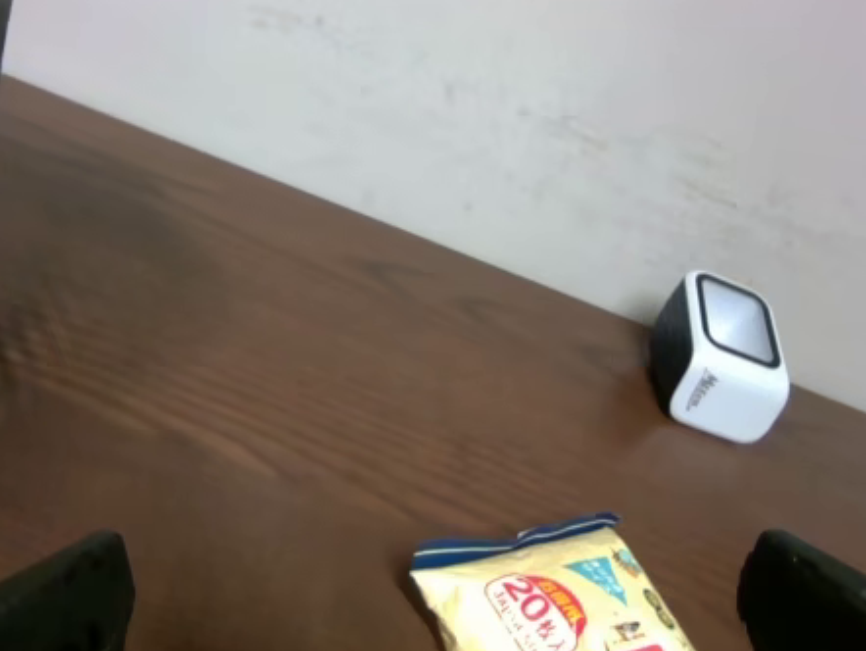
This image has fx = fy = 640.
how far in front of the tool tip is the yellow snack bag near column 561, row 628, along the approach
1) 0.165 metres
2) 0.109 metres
2) 0.109 metres

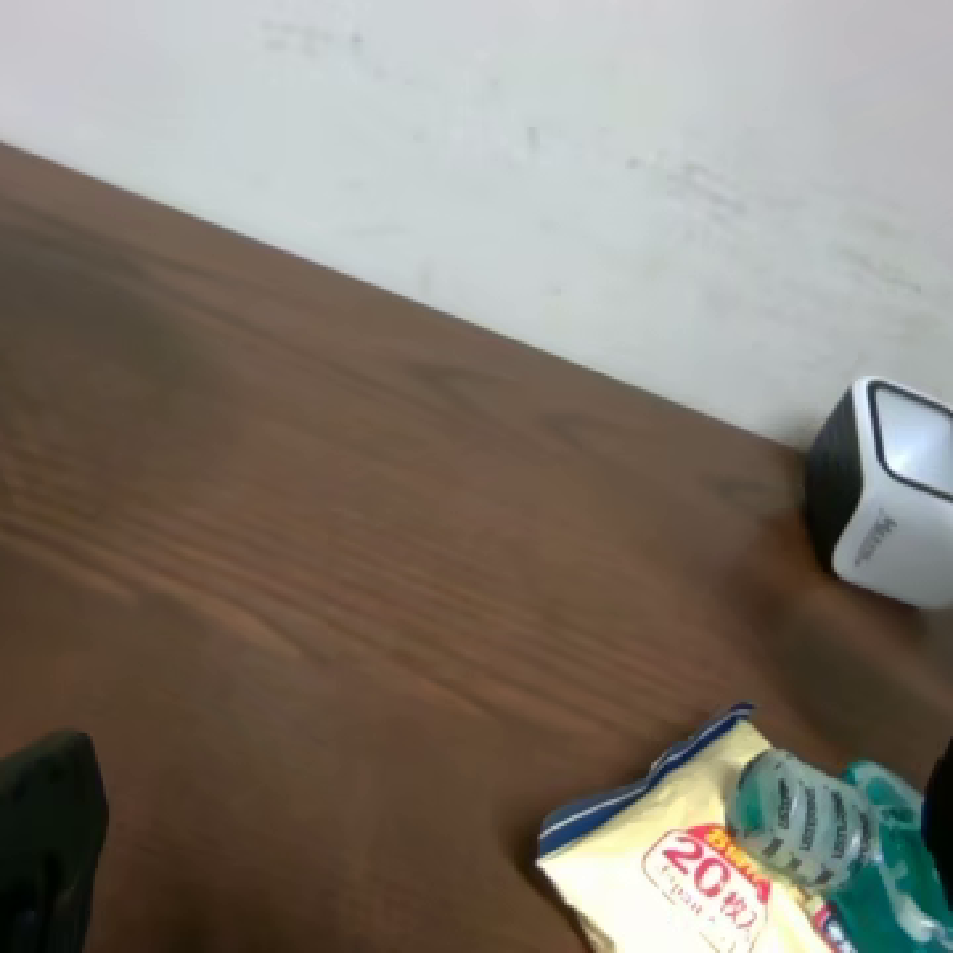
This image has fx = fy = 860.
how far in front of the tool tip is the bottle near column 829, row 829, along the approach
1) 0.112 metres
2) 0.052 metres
1) 0.112 metres

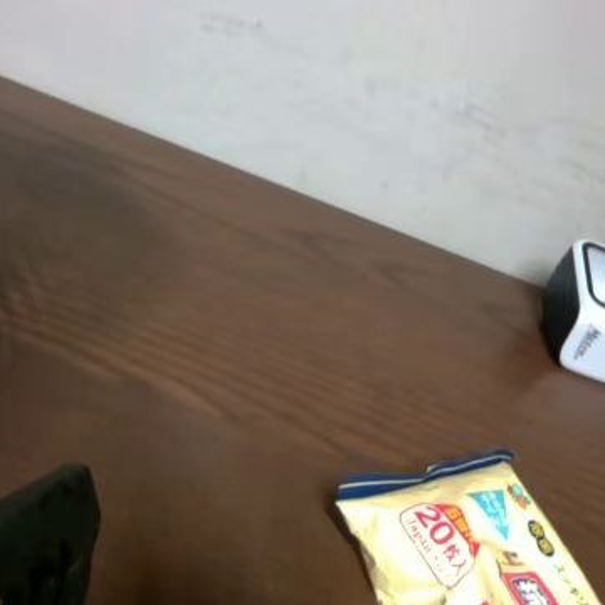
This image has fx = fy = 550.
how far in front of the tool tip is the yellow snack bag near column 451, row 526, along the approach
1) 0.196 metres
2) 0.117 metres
2) 0.117 metres

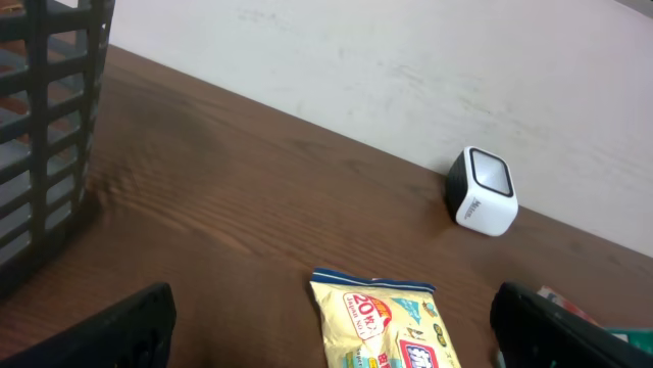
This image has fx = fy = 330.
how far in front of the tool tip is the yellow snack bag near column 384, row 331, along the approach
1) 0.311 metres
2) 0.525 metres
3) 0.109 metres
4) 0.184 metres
3) 0.109 metres

